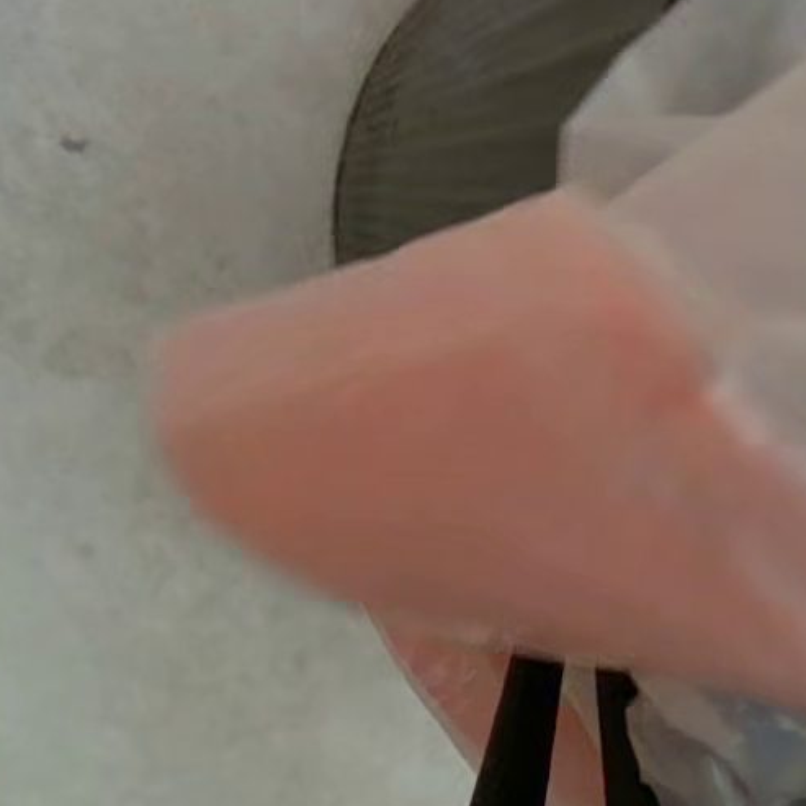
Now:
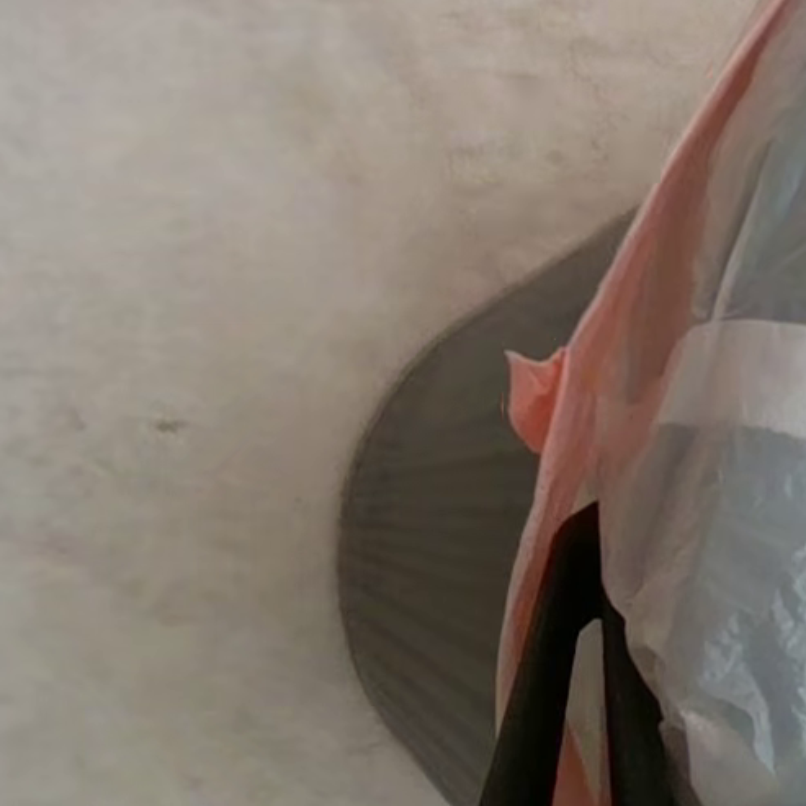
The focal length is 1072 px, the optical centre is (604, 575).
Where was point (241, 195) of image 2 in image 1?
out of view
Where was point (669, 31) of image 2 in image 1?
out of view
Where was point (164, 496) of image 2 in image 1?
[64, 228]
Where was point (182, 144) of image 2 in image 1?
out of view
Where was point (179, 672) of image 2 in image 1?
[72, 433]
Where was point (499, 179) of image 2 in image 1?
out of view
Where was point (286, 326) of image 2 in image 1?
[221, 41]
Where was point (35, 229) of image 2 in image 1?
out of view
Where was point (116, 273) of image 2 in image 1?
out of view
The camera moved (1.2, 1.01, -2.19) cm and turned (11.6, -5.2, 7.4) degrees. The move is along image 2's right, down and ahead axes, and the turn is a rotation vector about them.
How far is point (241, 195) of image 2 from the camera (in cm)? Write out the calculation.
In image 1: out of view, so can't triangulate
Depth by eye: about 37.1 cm
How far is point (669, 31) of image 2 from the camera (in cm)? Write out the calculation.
In image 1: out of view, so can't triangulate
Depth by eye: about 42.4 cm
